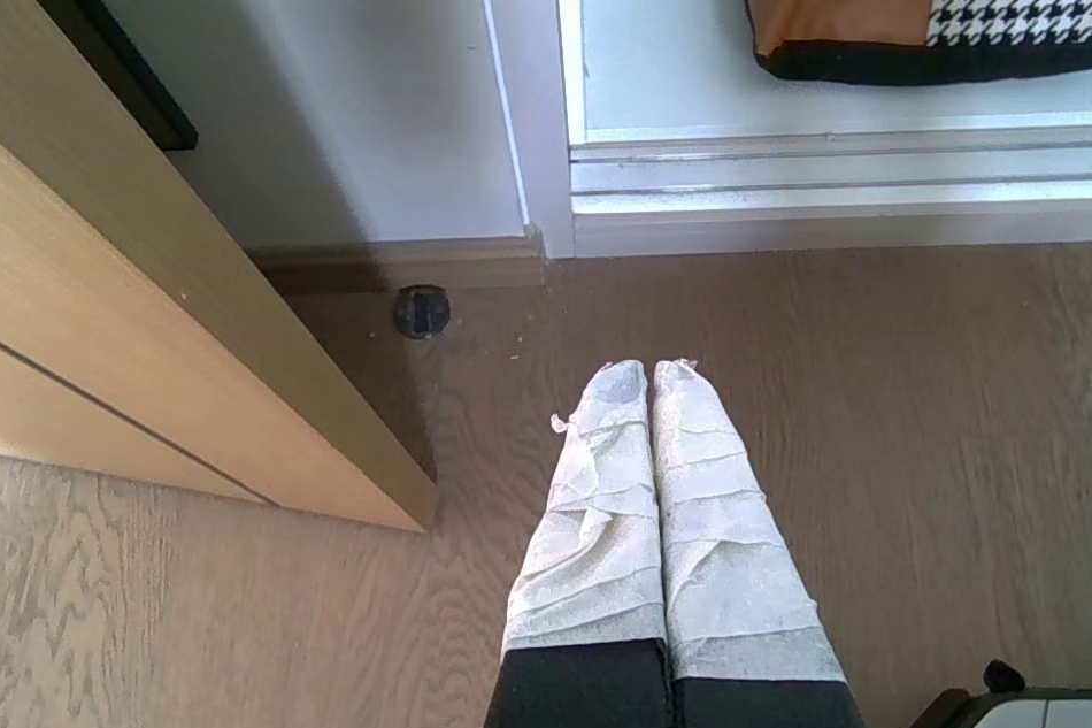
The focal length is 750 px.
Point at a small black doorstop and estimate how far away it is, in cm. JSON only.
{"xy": [421, 312], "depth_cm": 82.0}
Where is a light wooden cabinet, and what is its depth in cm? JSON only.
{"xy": [62, 312], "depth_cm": 32.8}
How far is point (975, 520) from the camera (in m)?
0.731
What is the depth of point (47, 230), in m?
0.258
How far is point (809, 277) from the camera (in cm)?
82.8
